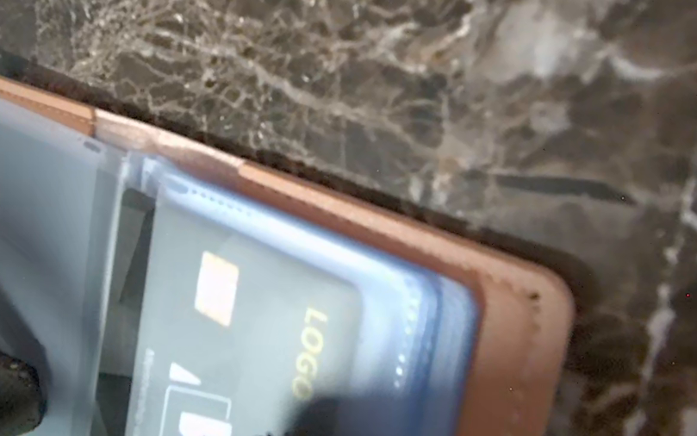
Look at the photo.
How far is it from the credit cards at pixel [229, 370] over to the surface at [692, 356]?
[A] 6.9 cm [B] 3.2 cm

[A] 6.9 cm

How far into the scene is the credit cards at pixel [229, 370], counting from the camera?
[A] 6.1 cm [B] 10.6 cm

[B] 10.6 cm

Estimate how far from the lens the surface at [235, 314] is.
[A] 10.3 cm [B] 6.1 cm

[A] 10.3 cm

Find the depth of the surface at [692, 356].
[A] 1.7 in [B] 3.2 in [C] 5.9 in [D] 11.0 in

[B] 3.2 in

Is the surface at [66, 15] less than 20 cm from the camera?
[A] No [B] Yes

[B] Yes

